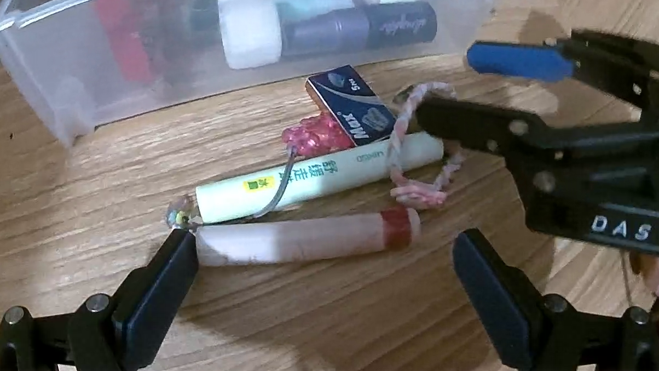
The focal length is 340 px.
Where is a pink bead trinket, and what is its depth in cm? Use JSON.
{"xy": [316, 137], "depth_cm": 14.9}
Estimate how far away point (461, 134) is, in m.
0.13
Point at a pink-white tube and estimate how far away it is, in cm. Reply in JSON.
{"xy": [304, 238], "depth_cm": 11.5}
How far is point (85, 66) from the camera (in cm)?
10.6
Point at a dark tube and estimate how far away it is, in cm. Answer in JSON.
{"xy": [359, 36], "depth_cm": 16.3}
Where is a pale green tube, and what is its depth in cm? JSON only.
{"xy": [316, 175], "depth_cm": 12.7}
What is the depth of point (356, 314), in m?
0.11
